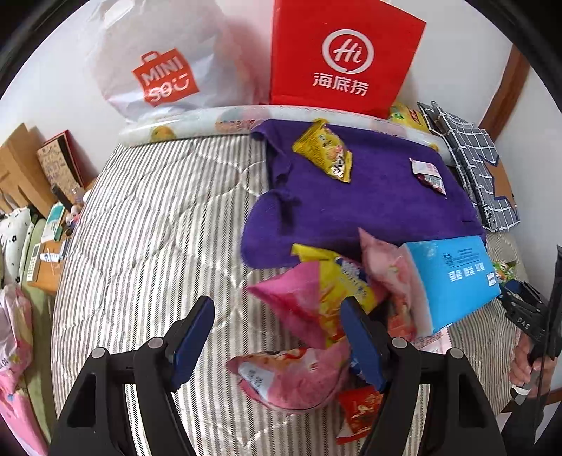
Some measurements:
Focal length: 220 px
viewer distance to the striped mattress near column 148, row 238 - 21.4 cm
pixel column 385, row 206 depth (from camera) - 26.1 cm
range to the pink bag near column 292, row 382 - 11.6 cm
